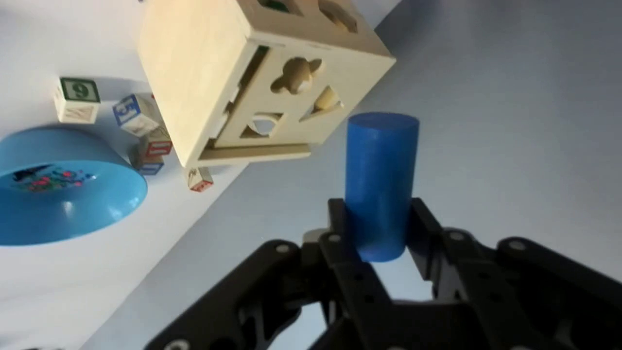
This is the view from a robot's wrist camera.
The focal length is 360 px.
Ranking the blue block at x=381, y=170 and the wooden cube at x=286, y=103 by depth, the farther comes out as the wooden cube.
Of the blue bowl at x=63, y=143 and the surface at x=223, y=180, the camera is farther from the surface at x=223, y=180.
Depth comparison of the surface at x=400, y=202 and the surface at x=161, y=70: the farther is the surface at x=161, y=70.
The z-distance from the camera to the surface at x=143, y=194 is 17.2 inches.
